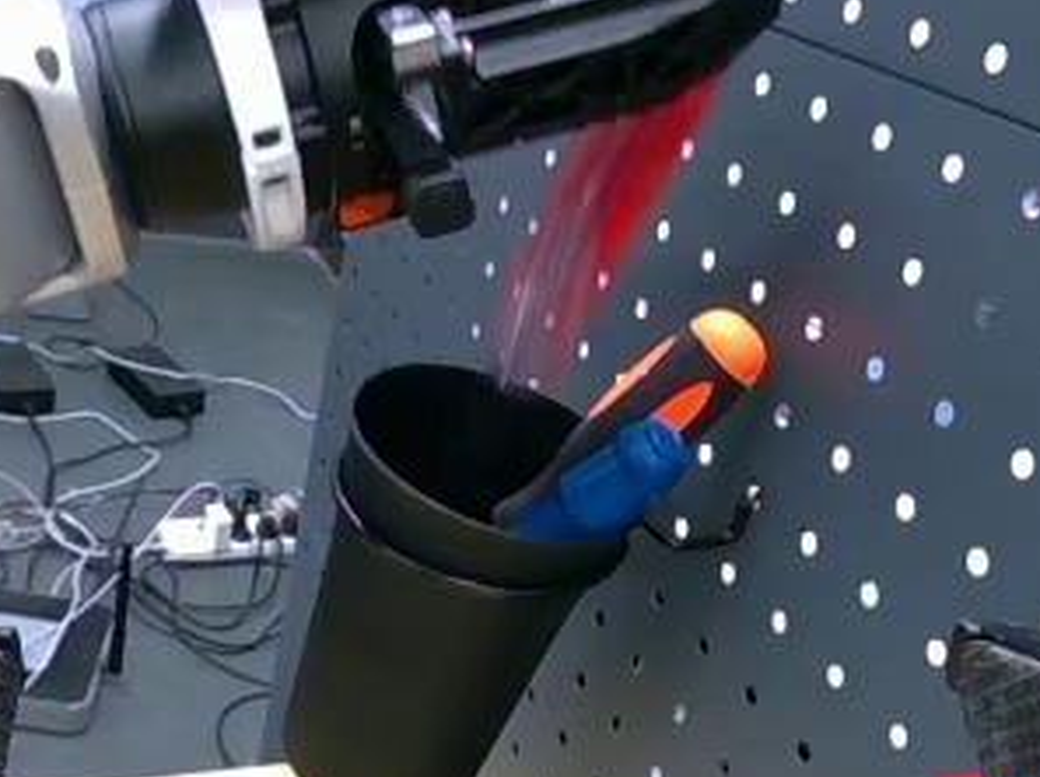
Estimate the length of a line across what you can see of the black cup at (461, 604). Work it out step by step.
Real size ≈ 6.2 cm
Opposite edges: (320, 574), (560, 625)
Size in the image = √((560 − 320)² + (625 − 574)²) = 245 px
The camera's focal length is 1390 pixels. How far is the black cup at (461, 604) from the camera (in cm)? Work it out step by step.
Distance = focal length × real size / size in the image = 1390 × 6.2 / 245 = 35.2 cm
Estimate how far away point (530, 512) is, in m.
0.333
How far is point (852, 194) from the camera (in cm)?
30.5
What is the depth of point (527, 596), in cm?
32.5
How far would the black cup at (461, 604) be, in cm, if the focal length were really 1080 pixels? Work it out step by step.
Distance = focal length × real size / size in the image = 1080 × 6.2 / 245 = 27.3 cm
